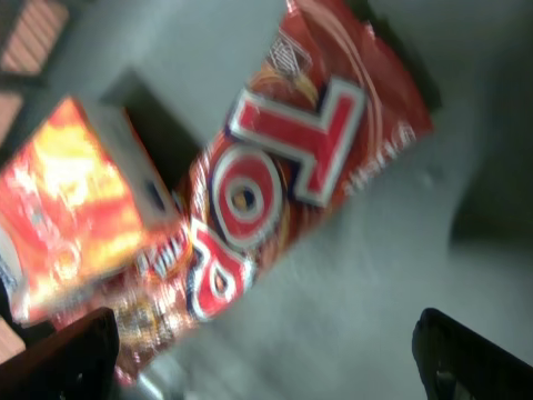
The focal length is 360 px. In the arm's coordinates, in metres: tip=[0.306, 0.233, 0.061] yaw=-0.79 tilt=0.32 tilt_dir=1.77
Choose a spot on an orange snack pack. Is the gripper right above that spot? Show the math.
Orange snack pack: pixel (72, 209)
Going straight down, the gripper lands at: (288, 267)
Gap right in the image ≈ -0.067 m
Gap up in the image ≈ 0.022 m
Image right, in the arm's axes = (cos(yaw), sin(yaw)) = (cos(-0.79), sin(-0.79)) = (0.704, -0.710)
Image up, in the arm's axes = (-sin(yaw), cos(yaw)) = (0.710, 0.704)
Move = gap right × image right + gap up × image up = -0.067 × (0.704, -0.710) + 0.022 × (0.710, 0.704) = (-0.032, 0.063) m
Target = tip + move = (0.306, 0.233) + (-0.032, 0.063) = (0.274, 0.296) m
Distance to move = √((-0.032)² + 0.063²) = 0.071 m
Lined up (within 0.02 m)? 0.071 ≥ 0.02, so no
